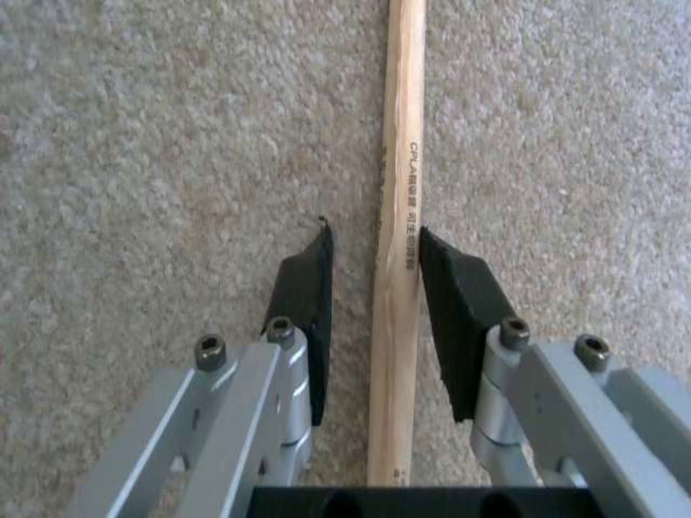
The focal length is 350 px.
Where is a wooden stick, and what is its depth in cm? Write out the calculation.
Location: (397, 215)
Edges: (378, 242), (418, 243)
Size in the image = √((418 - 378)² + (243 - 242)²) = 40 px
Real size ≈ 1.4 cm
Depth = focal length × real size / size in the image = 350 × 1.4 / 40 = 12.2 cm
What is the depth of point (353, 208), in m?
0.130
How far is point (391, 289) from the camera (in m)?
0.120
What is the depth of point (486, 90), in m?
0.155
